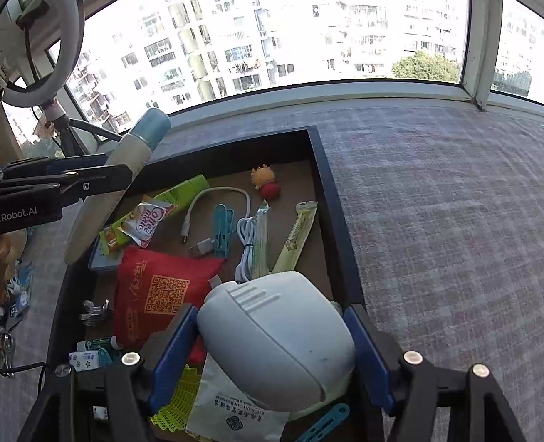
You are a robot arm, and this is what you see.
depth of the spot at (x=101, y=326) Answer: 23.1 cm
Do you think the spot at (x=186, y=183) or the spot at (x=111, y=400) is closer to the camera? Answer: the spot at (x=111, y=400)
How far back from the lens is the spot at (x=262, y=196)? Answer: 30.1 cm
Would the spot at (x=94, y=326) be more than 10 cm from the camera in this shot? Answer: yes
